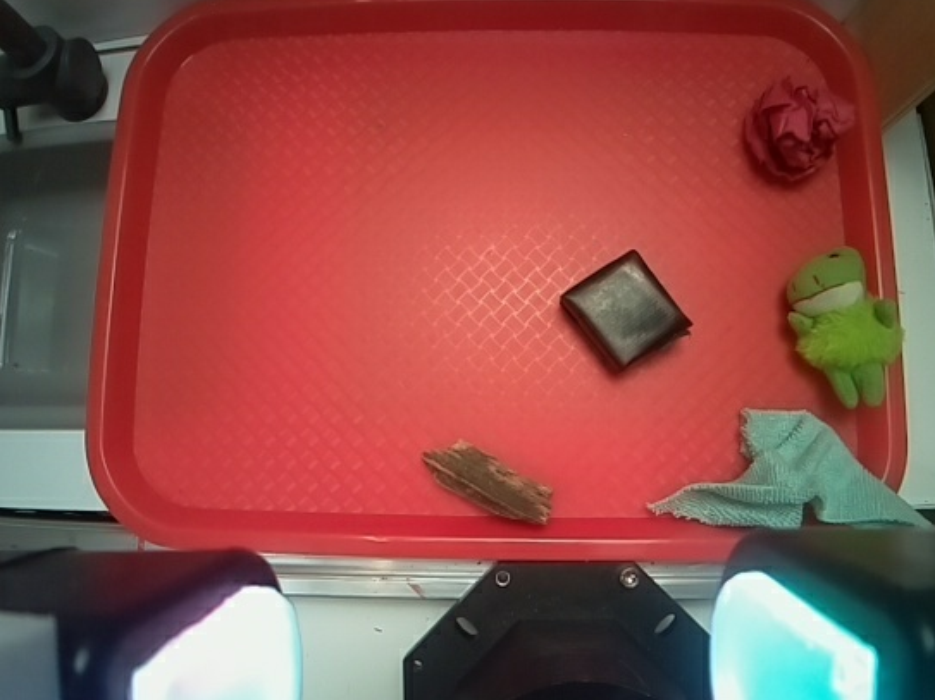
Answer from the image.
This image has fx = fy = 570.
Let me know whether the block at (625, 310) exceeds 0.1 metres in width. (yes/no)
no
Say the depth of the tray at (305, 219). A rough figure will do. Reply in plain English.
Measured from the camera, the tray at (305, 219) is 0.31 metres away.
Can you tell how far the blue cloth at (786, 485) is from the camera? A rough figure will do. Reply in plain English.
From where the picture was taken, the blue cloth at (786, 485) is about 0.28 metres away.
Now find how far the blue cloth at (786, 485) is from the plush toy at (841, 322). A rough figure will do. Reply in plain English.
Measured in 3D, the distance from the plush toy at (841, 322) to the blue cloth at (786, 485) is 0.08 metres.
